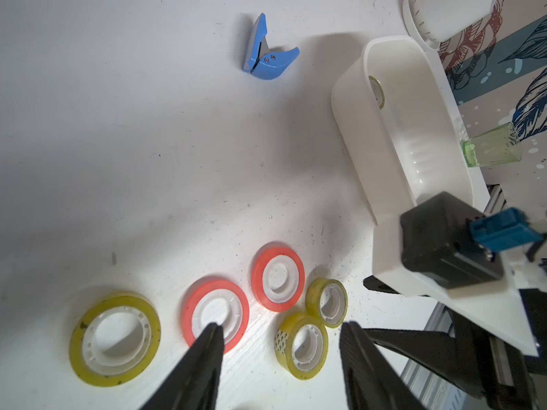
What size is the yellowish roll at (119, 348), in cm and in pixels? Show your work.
Real size ≈ 4.8 cm
Edge pixels: (92, 307), (137, 375)
Size in the image = √((137 - 92)² + (375 - 307)²) = 82 px
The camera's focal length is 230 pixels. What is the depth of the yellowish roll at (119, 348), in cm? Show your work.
Distance from the camera = focal length · real size / size in the image = 230 · 4.8 / 82 = 13.5 cm
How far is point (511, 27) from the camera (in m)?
0.474
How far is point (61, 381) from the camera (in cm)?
13.5
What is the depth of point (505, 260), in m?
0.097
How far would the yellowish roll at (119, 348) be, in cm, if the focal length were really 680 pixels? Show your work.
Distance from the camera = focal length · real size / size in the image = 680 · 4.8 / 82 = 39.8 cm
